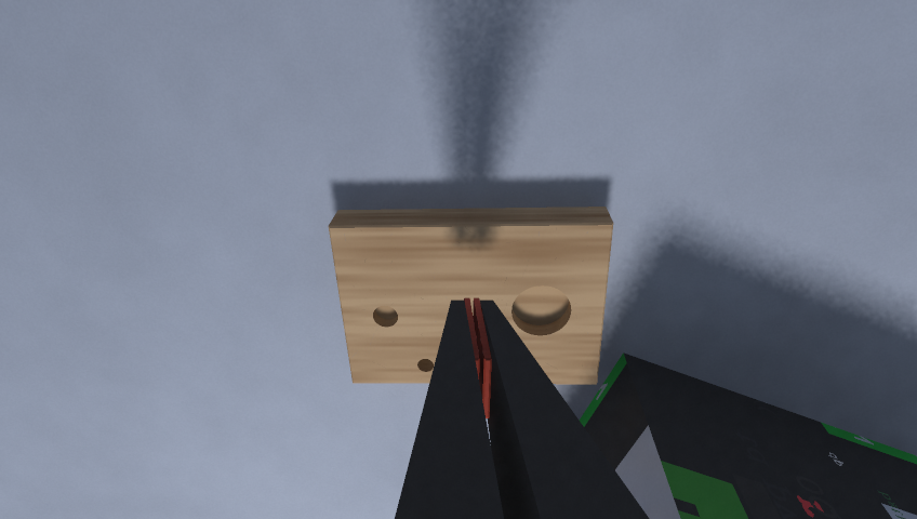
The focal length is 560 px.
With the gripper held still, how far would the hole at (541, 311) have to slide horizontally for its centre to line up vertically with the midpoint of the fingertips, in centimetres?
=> 2
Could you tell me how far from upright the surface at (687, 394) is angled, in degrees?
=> 0
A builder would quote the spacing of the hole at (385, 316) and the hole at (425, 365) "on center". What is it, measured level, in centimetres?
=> 2
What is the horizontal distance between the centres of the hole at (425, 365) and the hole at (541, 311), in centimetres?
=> 4
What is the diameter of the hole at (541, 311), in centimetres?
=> 2
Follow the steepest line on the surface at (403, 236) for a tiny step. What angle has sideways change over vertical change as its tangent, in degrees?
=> 90
